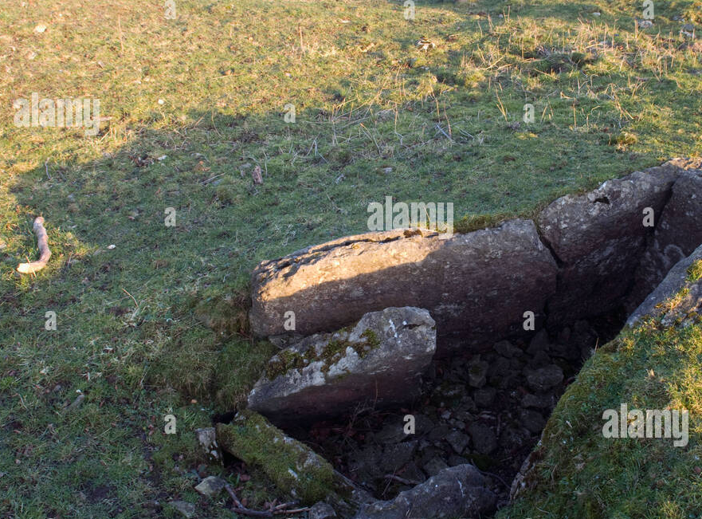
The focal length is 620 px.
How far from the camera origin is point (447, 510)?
480 cm

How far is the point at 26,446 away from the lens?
5931mm

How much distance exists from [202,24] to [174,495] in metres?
12.8

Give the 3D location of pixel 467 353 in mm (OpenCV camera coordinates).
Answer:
(1363, 1096, 7144)

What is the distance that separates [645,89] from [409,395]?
8044 millimetres

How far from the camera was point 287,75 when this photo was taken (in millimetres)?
13201

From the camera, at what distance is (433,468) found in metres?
5.88

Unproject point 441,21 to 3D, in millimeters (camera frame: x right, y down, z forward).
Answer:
(2395, -6281, 16206)

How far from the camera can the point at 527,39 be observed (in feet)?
45.6

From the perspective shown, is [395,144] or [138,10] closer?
[395,144]

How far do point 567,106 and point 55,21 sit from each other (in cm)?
1158

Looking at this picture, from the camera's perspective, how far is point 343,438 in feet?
20.8

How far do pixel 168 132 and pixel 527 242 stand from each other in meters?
7.16

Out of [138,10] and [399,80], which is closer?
[399,80]

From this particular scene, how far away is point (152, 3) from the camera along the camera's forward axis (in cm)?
1630

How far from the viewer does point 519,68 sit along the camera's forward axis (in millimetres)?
12789

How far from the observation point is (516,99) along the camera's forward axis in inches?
449

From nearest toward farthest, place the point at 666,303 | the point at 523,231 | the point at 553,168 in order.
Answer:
the point at 666,303 < the point at 523,231 < the point at 553,168

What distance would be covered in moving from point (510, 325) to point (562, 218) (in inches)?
55.1

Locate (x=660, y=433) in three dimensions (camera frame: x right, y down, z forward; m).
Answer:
(2.31, 1.30, 4.45)

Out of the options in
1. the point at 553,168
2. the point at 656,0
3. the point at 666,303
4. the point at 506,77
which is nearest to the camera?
the point at 666,303

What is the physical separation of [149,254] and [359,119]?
4.78m

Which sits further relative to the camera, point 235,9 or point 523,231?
point 235,9
